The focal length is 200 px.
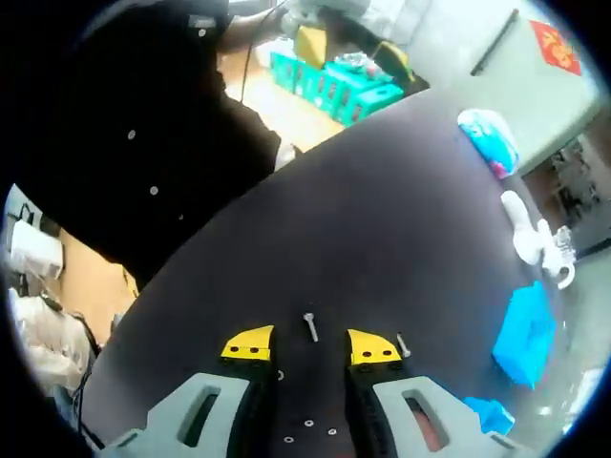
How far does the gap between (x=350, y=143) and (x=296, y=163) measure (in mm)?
71

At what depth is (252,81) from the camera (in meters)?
1.275

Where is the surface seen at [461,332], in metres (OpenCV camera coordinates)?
(0.165, 0.110, 0.166)

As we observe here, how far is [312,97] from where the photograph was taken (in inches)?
45.43

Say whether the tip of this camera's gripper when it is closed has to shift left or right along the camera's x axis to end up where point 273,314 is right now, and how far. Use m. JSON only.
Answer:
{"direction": "left", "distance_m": 0.046}

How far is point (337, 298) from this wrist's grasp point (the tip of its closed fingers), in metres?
0.037

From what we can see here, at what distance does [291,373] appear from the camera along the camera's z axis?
0.459 ft

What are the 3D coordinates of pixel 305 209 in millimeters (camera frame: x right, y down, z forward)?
(-10, -24, 183)

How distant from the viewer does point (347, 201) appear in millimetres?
191

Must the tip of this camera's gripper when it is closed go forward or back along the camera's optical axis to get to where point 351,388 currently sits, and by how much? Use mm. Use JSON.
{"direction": "back", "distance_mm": 67}

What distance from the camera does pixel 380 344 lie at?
0.083 metres

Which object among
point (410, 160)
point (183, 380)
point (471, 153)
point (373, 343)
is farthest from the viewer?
point (471, 153)

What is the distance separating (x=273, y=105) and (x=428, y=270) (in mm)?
1459

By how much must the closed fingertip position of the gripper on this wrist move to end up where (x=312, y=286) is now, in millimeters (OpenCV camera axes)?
(-14, -13, 36)

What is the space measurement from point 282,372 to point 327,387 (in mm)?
42

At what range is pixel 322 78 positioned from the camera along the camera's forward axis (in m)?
0.983

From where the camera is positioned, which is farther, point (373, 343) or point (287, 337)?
point (287, 337)

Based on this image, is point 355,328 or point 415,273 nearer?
point 355,328

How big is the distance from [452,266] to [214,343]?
248mm

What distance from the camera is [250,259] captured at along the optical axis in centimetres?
16.4

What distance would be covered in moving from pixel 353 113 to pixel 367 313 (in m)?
1.169

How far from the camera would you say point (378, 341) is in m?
0.087

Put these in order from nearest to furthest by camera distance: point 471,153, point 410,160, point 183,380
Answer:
1. point 183,380
2. point 410,160
3. point 471,153

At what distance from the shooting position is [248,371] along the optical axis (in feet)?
0.204

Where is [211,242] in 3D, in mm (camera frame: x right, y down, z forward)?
(-92, 6, 163)

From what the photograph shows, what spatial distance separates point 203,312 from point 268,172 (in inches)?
9.67

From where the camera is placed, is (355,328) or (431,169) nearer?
(355,328)
